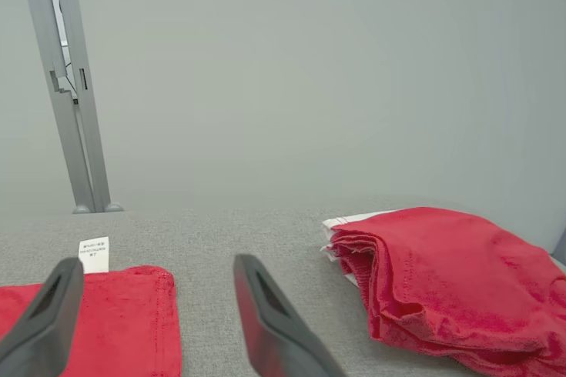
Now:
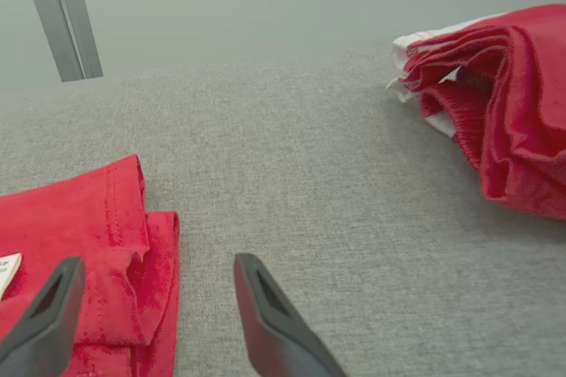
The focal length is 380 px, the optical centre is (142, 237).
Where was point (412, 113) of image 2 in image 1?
[337, 269]
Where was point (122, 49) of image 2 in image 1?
[127, 180]
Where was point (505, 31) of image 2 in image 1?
[374, 239]
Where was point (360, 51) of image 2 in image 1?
[308, 213]
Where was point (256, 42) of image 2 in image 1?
[234, 183]
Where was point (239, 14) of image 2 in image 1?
[221, 162]
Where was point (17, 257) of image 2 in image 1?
hidden
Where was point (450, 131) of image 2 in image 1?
[358, 286]
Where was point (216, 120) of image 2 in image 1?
[205, 264]
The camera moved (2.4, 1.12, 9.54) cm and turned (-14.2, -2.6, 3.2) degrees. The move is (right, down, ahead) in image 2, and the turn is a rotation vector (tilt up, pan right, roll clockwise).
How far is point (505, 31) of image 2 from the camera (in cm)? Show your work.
In image 1: (374, 239)
Lens distortion: too large to triangulate
Depth ~ 13.6 cm
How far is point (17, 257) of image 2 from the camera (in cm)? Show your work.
In image 1: hidden, so can't triangulate
Depth ~ 16.4 cm
